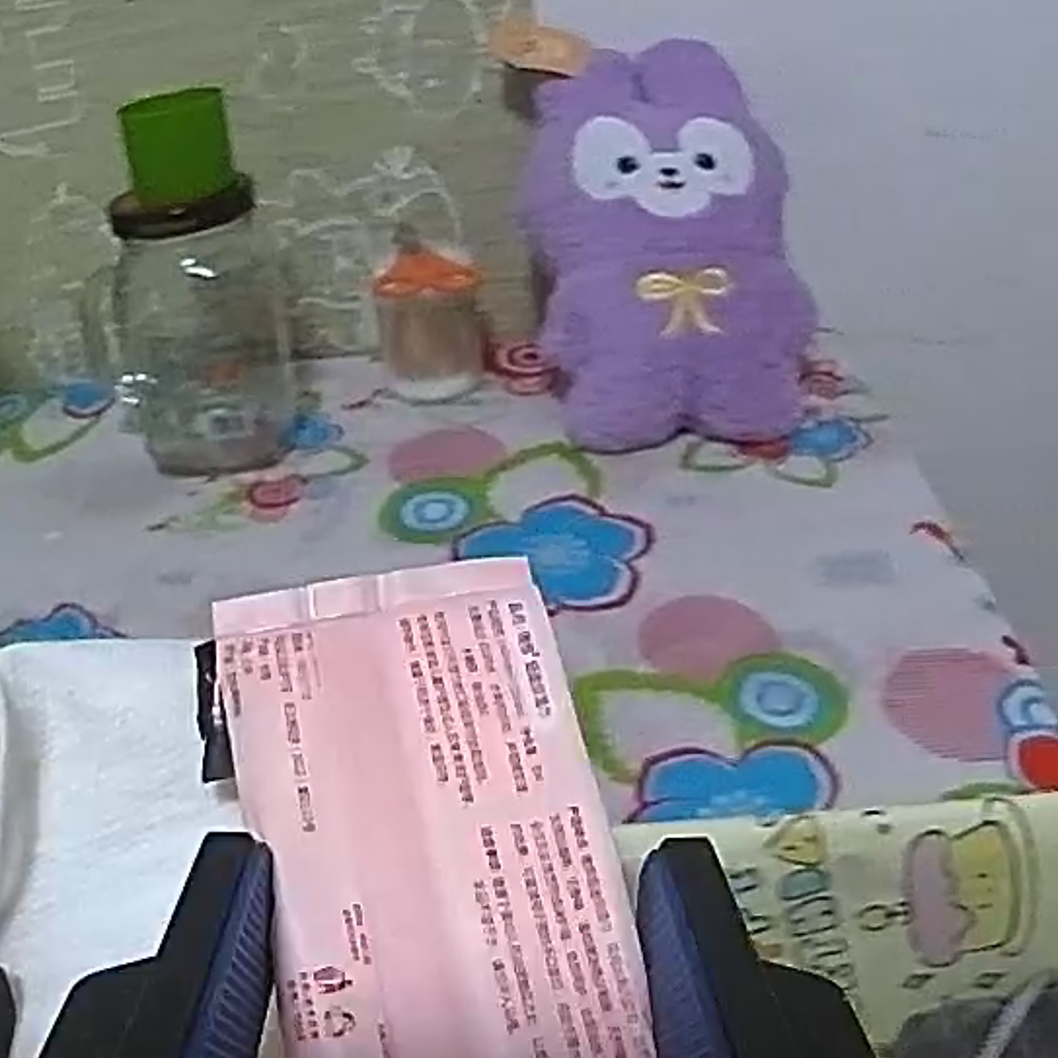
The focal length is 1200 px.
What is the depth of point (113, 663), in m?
0.150
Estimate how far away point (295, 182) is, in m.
0.661
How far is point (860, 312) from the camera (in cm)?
69.9
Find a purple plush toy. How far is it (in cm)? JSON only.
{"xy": [655, 188], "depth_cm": 55.9}
